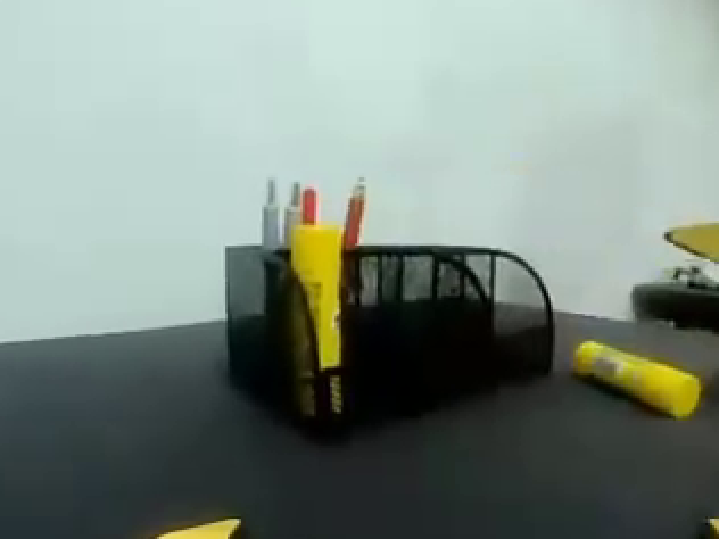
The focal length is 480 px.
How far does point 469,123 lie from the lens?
0.815m

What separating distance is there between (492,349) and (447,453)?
18.9cm

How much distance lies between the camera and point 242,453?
226 millimetres

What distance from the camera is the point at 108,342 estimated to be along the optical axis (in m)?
0.477

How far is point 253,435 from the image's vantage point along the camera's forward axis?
9.83 inches

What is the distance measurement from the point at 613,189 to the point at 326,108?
77.8 cm

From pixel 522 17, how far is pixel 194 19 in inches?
25.57

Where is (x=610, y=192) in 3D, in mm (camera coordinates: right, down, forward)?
(605, -203, 1056)

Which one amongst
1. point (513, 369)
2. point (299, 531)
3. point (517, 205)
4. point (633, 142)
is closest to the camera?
point (299, 531)

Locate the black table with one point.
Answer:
[1,453]

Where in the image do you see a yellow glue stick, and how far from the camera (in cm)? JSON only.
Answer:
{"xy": [317, 299], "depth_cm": 27.4}

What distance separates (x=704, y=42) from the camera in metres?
1.283

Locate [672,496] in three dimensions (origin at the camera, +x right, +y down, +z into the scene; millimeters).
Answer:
(131, 98, 157)

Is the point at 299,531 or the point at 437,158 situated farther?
the point at 437,158

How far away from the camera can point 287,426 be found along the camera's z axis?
0.265 m

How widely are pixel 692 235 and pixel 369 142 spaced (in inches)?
20.93

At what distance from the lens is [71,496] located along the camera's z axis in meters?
0.168

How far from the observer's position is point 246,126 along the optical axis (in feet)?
2.002

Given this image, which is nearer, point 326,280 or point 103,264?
point 326,280

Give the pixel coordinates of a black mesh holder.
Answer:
(410, 328)
